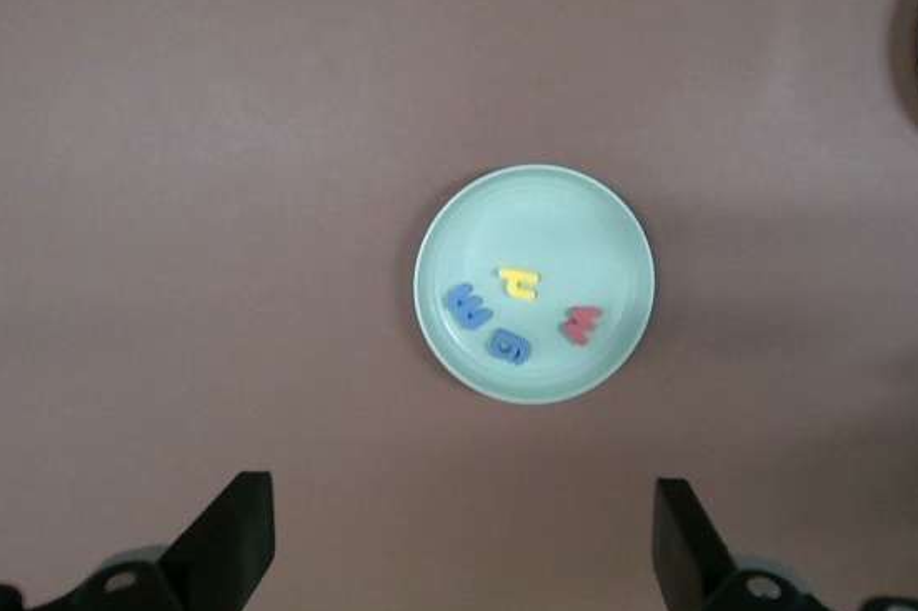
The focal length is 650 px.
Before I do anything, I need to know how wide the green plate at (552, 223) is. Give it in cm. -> About 19.8 cm.
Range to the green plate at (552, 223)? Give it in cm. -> Its depth is about 54.7 cm.
